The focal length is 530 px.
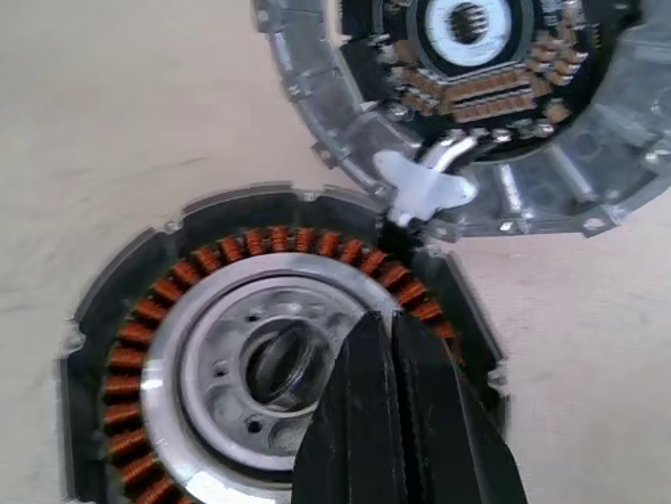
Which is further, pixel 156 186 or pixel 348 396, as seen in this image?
pixel 156 186

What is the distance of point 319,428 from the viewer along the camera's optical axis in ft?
0.229

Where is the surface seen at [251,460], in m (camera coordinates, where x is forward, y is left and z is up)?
(0.102, 0.016, -0.041)

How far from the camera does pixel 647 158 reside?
0.090m

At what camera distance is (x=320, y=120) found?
0.407 feet

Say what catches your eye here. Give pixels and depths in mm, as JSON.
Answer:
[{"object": "lid", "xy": [506, 67], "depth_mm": 100}, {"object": "motor housing", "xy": [162, 373], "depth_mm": 108}]

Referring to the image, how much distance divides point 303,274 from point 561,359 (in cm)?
7.4

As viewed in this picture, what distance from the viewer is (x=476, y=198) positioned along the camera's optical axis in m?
0.115

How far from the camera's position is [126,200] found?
0.159m

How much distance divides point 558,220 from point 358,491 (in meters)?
0.072

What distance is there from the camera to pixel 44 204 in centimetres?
15.6

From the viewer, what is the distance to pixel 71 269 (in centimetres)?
14.4

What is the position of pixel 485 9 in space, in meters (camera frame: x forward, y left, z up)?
(0.097, -0.028, 0.045)

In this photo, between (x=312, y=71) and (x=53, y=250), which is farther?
(x=53, y=250)

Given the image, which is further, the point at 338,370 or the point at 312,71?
the point at 312,71

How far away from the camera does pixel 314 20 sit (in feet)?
0.370

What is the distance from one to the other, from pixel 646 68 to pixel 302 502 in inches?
3.31
